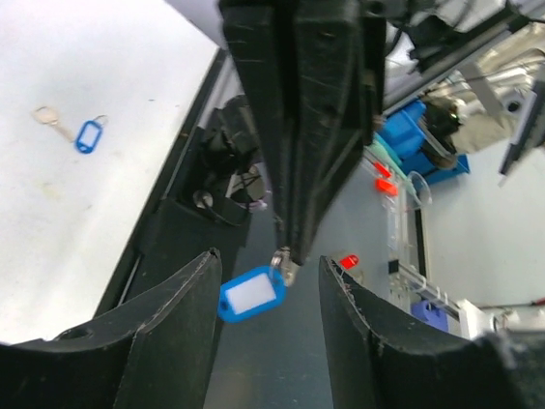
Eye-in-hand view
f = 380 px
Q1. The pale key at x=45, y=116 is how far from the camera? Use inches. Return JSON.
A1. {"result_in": 17.7}

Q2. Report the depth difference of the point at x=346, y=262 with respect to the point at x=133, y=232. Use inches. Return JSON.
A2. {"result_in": 8.4}

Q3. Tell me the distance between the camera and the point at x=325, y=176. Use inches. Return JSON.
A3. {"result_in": 7.5}

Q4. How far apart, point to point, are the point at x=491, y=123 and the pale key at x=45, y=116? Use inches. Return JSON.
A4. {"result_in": 55.7}

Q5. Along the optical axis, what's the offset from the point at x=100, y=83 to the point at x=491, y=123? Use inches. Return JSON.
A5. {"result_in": 33.4}

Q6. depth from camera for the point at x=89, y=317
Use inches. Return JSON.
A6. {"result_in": 15.7}

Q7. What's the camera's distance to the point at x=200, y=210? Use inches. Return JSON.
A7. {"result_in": 21.5}

